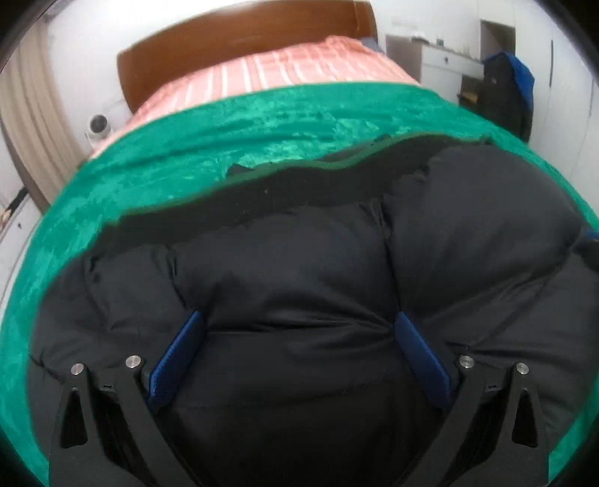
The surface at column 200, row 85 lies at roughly 925 millimeters from the camera.
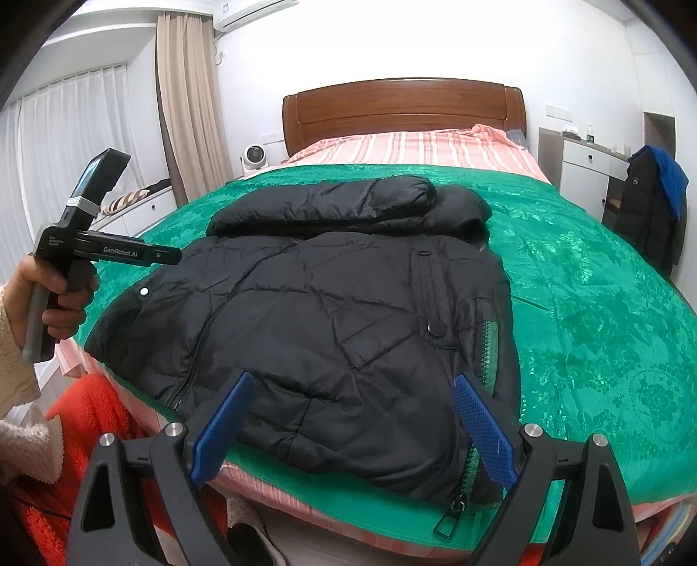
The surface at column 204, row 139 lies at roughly 1925 millimeters from the camera.
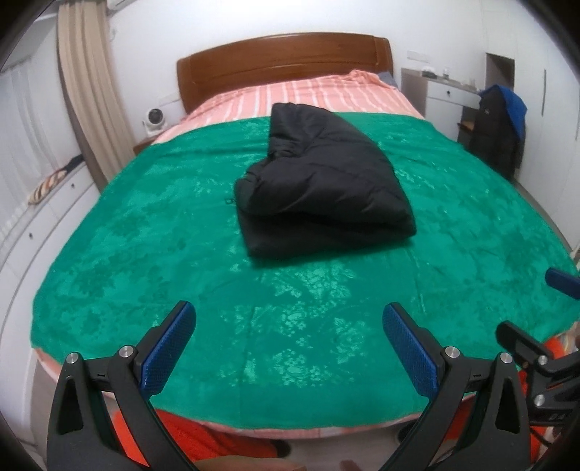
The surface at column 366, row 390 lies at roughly 207 millimeters from the camera.
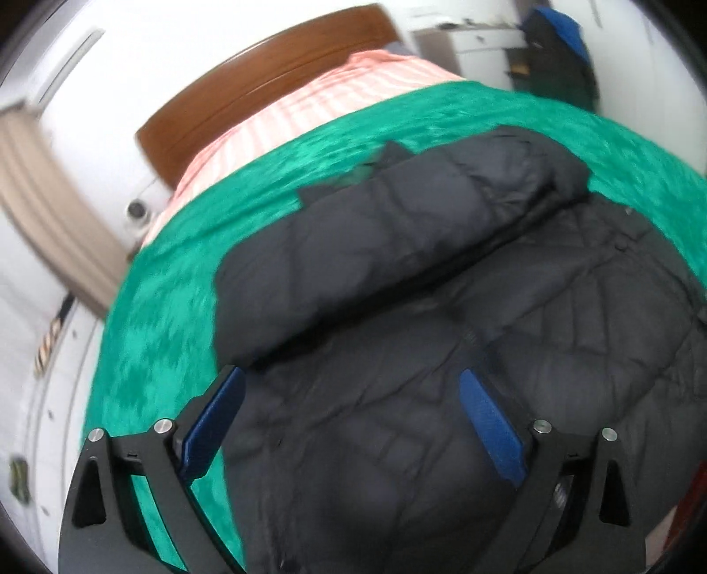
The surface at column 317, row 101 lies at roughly 1198 millimeters from the camera.
